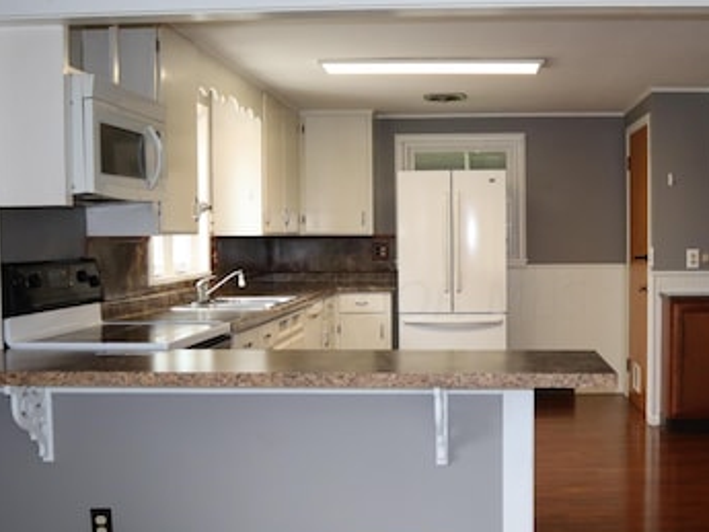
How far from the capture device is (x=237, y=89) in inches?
187

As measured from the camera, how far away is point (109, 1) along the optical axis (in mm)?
2732

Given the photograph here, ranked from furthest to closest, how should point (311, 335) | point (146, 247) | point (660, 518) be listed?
point (311, 335) → point (146, 247) → point (660, 518)

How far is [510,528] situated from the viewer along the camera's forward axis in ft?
8.23

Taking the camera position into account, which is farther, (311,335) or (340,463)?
(311,335)

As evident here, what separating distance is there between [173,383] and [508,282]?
4.39m

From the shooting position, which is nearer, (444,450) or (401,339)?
(444,450)

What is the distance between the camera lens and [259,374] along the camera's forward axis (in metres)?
2.29

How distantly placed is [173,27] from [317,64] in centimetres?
110

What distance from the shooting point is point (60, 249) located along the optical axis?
3.40 metres

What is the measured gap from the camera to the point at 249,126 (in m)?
4.99

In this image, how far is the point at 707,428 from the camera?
506cm

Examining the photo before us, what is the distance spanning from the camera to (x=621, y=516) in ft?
11.7

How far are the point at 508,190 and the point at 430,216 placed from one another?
113cm

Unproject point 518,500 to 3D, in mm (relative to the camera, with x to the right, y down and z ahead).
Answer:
(502, 716, 2498)

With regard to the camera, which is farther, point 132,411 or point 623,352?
point 623,352

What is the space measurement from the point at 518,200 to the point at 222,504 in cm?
428

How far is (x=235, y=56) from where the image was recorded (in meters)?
4.47

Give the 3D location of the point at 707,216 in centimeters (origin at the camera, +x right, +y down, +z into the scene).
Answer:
(227, -32, 518)

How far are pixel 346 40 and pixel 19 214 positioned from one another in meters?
1.73

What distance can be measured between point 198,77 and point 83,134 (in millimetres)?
1267

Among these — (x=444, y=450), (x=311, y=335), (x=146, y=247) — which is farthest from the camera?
(x=311, y=335)

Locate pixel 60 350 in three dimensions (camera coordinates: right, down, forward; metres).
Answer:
(-0.95, 0.28, 2.85)
